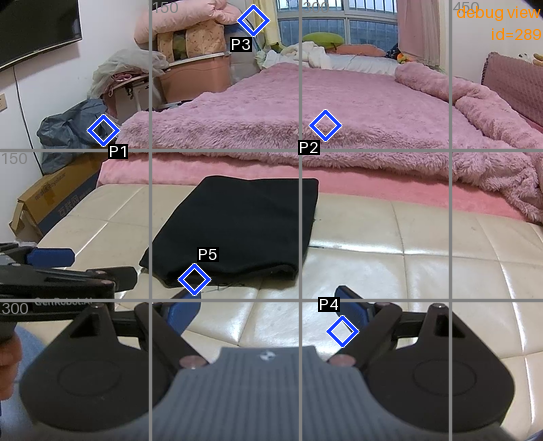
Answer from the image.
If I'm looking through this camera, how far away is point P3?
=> 1.714 meters from the camera.
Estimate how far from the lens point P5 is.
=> Estimated at 0.337 meters.
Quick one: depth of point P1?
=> Estimated at 1.149 meters.
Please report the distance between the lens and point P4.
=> Around 0.269 meters.
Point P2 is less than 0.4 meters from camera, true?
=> No
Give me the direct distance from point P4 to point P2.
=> Around 0.423 meters, point to point.
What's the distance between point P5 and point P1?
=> About 1.330 meters apart.
